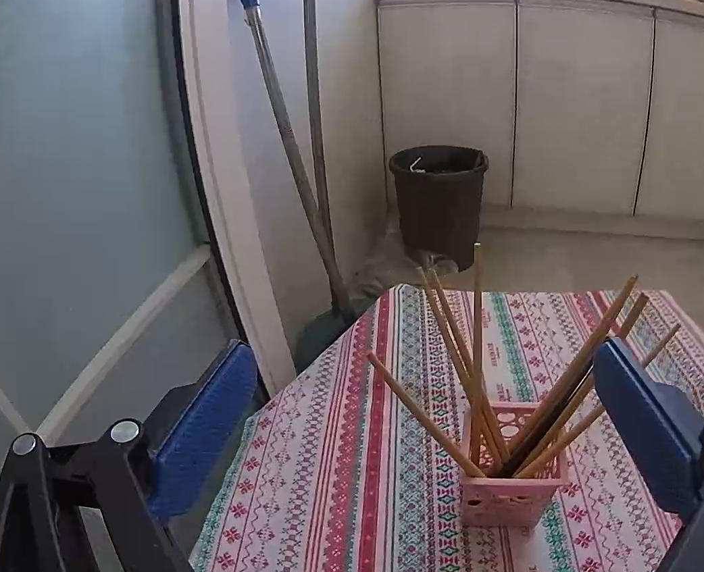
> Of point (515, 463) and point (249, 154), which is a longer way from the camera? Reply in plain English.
My answer is point (249, 154).
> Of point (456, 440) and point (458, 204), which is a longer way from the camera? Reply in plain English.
My answer is point (458, 204).
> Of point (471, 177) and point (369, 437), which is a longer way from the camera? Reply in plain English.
My answer is point (471, 177).
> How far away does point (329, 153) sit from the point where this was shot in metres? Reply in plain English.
That's 0.895 m.
